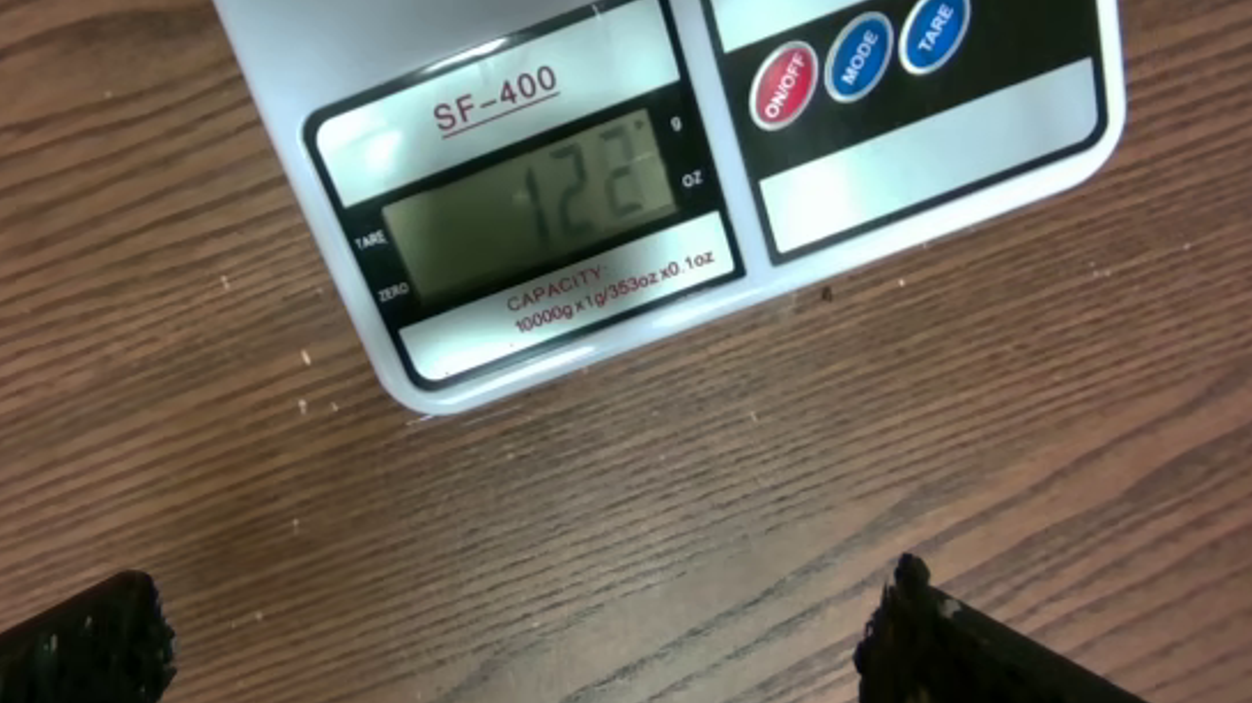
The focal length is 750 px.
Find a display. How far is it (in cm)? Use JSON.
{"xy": [492, 226], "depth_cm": 13.9}
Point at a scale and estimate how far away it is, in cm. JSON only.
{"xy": [614, 132], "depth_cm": 13.5}
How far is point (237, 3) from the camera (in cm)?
12.6
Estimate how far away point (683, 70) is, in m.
0.133
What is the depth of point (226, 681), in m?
0.173
